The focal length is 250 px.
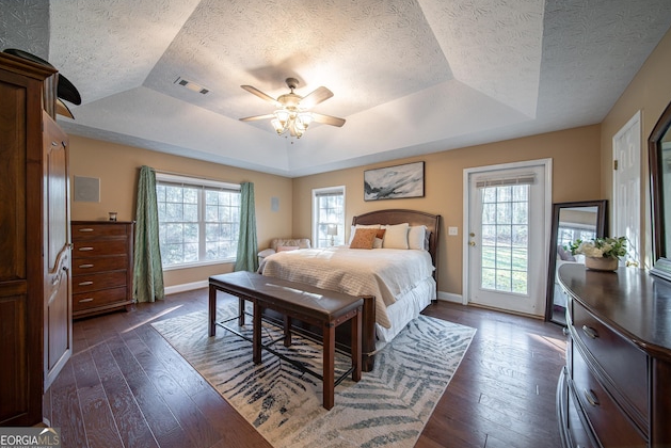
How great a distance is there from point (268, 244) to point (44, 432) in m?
4.55

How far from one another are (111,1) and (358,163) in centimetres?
370

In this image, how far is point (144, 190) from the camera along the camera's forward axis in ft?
12.5

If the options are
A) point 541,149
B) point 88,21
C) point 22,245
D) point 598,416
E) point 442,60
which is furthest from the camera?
point 541,149

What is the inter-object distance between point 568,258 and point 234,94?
15.2ft

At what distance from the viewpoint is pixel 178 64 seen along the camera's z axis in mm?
2569

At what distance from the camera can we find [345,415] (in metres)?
1.64

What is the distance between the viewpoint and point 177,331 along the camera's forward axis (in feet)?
9.24

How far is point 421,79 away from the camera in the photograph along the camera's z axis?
9.24 ft

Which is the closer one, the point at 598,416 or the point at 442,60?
the point at 598,416

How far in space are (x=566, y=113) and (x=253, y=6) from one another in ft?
10.6

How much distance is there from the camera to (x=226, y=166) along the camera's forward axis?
4880mm

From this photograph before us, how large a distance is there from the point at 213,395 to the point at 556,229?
4041 mm

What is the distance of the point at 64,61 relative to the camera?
6.64 ft

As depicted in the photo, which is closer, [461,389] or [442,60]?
[461,389]

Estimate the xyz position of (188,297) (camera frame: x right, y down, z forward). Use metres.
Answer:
(-2.44, 1.21, 4.09)

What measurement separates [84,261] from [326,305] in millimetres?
3296

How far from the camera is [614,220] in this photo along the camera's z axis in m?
2.52

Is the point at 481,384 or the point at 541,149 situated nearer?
the point at 481,384

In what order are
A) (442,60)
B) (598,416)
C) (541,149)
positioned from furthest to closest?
(541,149)
(442,60)
(598,416)

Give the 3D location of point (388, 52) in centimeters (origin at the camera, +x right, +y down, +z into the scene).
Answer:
(51, -163, 235)

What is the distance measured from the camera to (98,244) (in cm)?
317

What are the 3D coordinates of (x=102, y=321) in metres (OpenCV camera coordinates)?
(-2.90, 1.22, 3.08)
